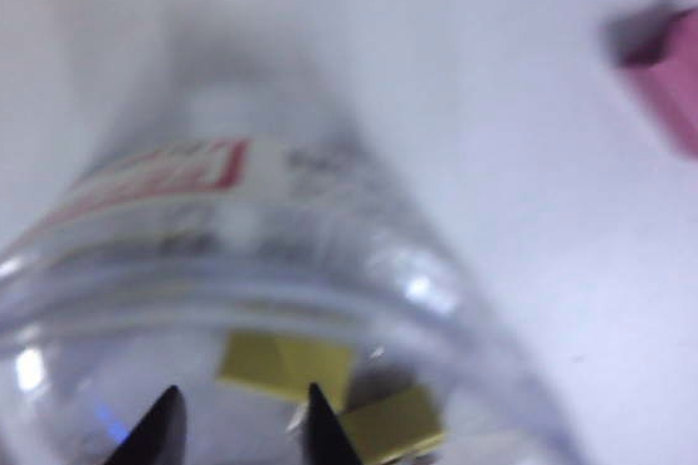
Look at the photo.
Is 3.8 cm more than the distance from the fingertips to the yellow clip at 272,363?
yes

